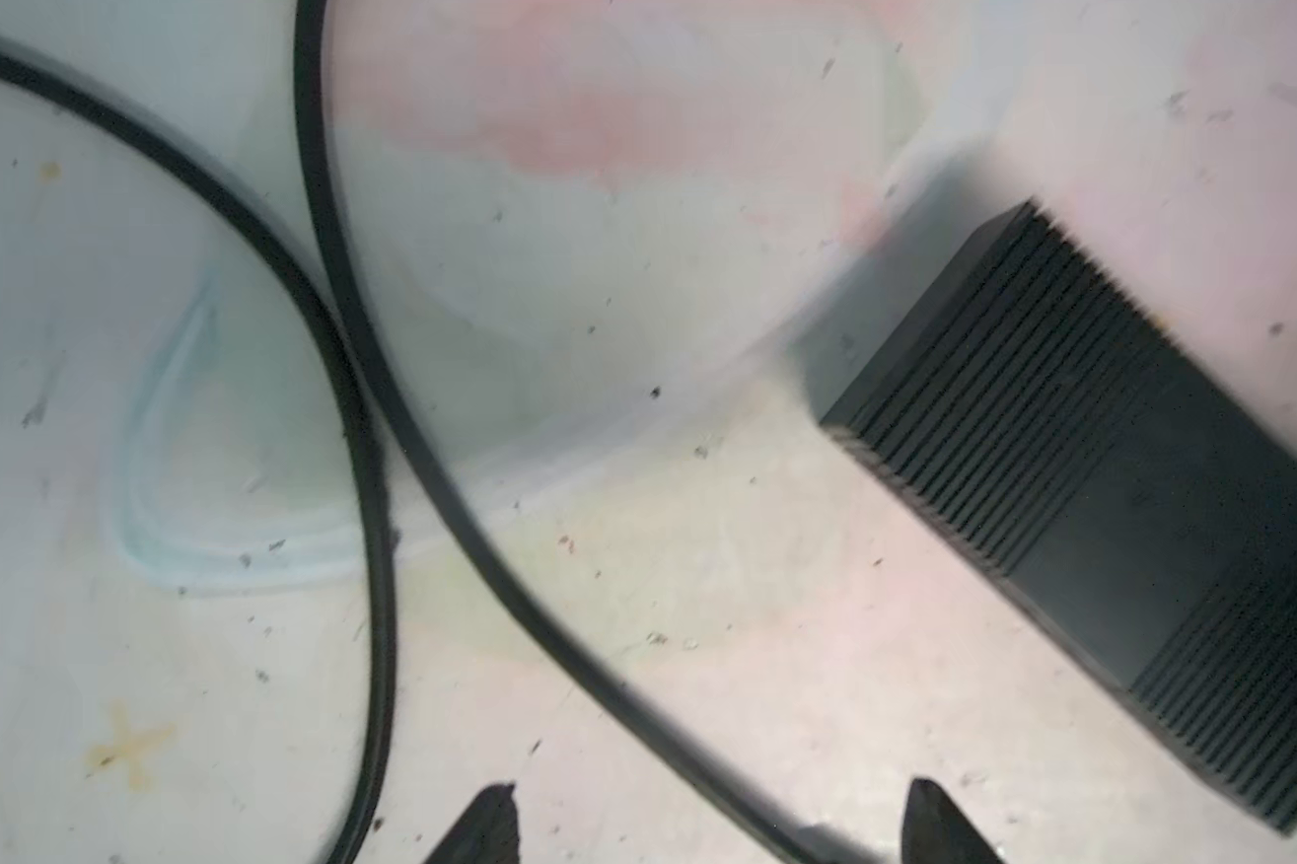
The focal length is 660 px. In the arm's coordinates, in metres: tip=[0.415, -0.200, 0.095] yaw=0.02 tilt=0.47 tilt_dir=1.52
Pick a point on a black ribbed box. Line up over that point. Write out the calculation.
Black ribbed box: pixel (1028, 412)
Spot straight below the gripper: (687, 626)
Error right in the image ≈ 0.078 m
Error up in the image ≈ 0.052 m
Image right, in the arm's axes = (cos(yaw), sin(yaw)) = (cos(0.02), sin(0.02)) = (1.000, 0.020)
Image up, in the arm's axes = (-sin(yaw), cos(yaw)) = (-0.020, 1.000)
Move = error right * image right + error up * image up = 0.078 * (1.000, 0.020) + 0.052 * (-0.020, 1.000) = (0.077, 0.054) m
New position = tip + move = (0.415, -0.200) + (0.077, 0.054) = (0.492, -0.146) m
Length of the move = sqrt(0.077^2 + 0.054^2) = 0.094 m
Lined up to begin with (within 0.02 m)? 0.094 >= 0.02, so no
